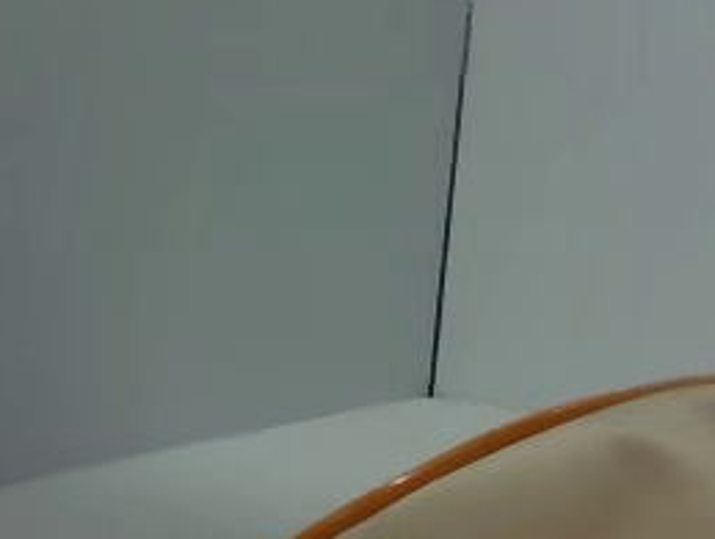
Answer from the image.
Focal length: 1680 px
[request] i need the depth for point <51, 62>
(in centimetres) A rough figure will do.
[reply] Around 66 centimeters
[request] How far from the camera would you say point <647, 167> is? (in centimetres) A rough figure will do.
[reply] Around 91 centimeters
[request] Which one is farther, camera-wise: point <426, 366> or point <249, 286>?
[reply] Point <426, 366>
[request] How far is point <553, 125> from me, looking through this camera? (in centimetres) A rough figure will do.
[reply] Around 93 centimeters
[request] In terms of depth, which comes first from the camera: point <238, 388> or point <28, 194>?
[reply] Point <28, 194>
